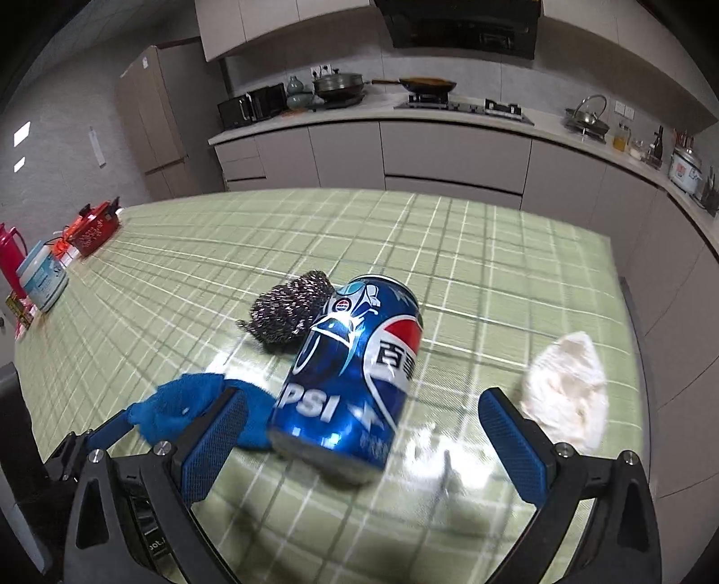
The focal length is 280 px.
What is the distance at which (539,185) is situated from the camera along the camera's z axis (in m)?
1.080

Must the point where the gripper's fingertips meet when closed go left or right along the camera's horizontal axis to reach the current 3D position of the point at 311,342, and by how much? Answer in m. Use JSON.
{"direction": "left", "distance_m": 0.028}

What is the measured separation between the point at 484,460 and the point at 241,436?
0.491 feet

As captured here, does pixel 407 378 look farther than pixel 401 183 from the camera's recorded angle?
No

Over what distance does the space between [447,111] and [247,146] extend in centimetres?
128.9

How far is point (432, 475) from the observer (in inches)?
5.30

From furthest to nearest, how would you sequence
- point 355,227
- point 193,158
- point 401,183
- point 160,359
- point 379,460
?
point 193,158 > point 401,183 > point 355,227 > point 160,359 > point 379,460

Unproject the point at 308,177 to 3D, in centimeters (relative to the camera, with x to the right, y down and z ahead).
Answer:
(-33.9, -83.1, 157.1)

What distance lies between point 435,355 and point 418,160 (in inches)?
53.55

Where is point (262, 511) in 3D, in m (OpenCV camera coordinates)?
(-0.061, 0.123, 0.127)

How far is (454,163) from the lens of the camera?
119.6 centimetres

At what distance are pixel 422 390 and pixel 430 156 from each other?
137.0 centimetres

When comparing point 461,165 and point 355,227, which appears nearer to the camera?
point 355,227

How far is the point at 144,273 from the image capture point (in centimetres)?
32.0

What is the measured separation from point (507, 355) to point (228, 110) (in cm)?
219.2

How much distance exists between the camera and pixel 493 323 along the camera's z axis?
0.197 metres

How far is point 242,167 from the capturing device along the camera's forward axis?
1662mm

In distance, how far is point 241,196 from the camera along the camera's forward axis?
418 mm

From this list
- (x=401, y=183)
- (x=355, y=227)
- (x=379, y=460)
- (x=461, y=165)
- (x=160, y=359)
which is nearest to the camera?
(x=379, y=460)

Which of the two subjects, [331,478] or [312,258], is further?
[312,258]

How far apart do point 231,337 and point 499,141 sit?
4.491 ft

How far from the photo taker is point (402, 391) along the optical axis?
126 millimetres

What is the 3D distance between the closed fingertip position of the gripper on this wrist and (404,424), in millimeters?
51

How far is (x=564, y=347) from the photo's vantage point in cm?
13.8

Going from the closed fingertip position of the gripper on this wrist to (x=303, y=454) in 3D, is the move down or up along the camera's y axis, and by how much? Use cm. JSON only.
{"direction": "down", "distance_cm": 3.1}

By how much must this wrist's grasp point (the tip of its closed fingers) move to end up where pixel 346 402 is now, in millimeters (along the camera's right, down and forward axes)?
(-8, 3, -16)

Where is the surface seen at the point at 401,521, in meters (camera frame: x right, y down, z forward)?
(0.022, 0.118, 0.119)
